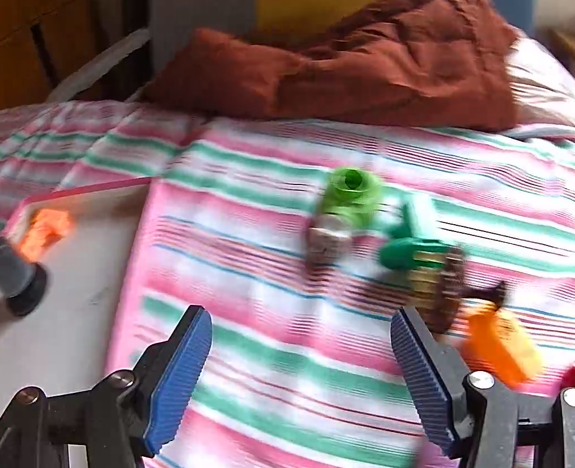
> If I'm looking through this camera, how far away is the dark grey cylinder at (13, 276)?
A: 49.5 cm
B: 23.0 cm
B: 23.0 cm
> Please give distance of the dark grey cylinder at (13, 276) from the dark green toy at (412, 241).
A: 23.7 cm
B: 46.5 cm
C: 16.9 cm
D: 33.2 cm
D: 33.2 cm
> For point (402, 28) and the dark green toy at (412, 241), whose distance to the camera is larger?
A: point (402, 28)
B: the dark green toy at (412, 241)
A: point (402, 28)
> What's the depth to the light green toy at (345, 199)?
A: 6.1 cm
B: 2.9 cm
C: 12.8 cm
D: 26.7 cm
D: 26.7 cm
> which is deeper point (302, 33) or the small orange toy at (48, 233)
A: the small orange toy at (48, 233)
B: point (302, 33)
B: point (302, 33)
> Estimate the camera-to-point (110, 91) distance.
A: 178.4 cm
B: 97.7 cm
B: 97.7 cm
